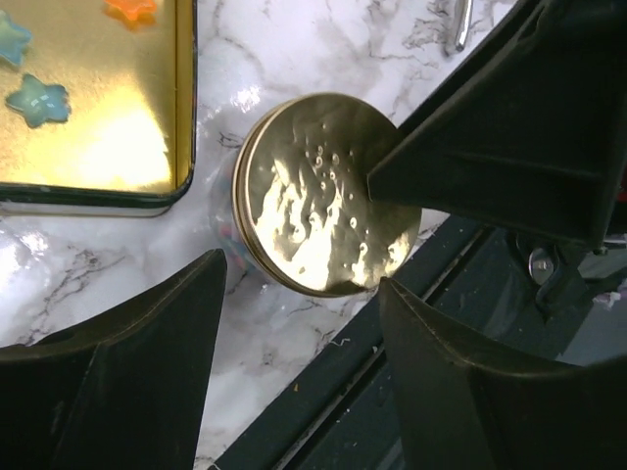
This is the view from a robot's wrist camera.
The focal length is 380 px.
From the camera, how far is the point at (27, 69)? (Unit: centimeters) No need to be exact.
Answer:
16
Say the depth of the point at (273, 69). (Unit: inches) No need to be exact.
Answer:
9
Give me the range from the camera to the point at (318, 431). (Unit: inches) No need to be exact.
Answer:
9
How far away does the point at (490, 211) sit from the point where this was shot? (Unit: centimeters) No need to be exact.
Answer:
14
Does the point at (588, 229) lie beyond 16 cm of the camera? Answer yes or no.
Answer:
no
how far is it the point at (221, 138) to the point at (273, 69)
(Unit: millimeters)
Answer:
53
